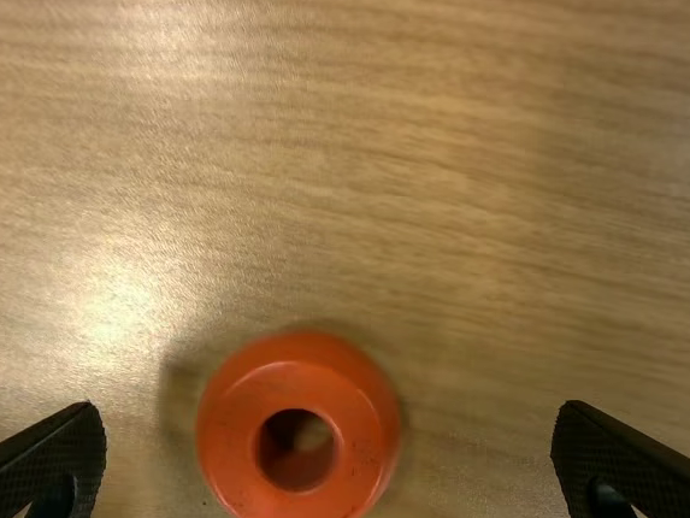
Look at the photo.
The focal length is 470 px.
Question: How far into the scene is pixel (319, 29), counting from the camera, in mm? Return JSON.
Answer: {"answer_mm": 106}

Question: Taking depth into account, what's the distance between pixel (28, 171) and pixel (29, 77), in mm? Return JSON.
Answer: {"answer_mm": 22}

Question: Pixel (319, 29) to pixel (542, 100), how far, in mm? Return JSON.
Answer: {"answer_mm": 53}

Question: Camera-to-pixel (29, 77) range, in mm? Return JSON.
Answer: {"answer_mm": 105}

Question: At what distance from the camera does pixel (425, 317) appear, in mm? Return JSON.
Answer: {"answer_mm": 111}

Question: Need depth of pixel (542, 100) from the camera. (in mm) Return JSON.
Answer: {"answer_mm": 108}

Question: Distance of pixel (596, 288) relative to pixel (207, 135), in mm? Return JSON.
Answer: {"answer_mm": 97}

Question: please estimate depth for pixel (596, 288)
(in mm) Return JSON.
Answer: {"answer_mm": 111}

